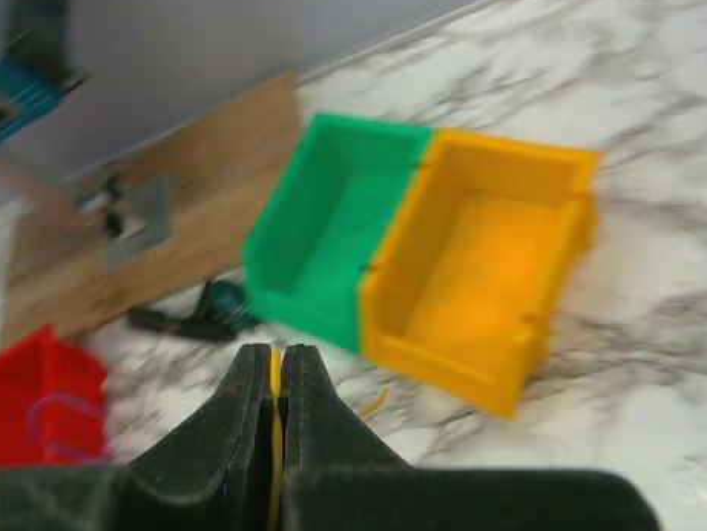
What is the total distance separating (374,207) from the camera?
0.554m

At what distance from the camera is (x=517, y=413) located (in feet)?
1.416

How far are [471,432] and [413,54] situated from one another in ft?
1.263

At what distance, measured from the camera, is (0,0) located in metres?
0.333

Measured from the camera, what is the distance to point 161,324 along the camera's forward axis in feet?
1.904

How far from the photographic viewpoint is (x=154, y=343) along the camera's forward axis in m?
0.602

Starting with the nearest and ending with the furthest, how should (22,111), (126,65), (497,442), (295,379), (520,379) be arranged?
(295,379), (22,111), (520,379), (497,442), (126,65)

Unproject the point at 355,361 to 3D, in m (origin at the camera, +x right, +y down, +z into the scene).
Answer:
(0.001, 0.080, 0.500)

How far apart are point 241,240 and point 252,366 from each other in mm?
486

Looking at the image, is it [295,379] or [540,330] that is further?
[540,330]

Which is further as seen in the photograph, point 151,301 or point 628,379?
point 151,301

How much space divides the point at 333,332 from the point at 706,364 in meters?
0.253

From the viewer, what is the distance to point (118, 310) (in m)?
0.627

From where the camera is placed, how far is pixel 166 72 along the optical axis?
0.677m

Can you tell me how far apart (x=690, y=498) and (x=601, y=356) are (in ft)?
0.325

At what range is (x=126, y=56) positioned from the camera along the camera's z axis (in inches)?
25.70

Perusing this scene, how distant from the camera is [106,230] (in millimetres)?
629

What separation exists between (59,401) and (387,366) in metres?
0.309

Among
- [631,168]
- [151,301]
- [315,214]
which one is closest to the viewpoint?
[631,168]

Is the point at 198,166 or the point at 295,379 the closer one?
the point at 295,379

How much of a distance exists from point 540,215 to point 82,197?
0.458 m

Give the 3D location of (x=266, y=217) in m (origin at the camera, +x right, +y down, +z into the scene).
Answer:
(-0.074, -0.040, 0.502)

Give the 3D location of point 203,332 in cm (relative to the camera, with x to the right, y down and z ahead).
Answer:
(-14.1, 6.2, 55.3)
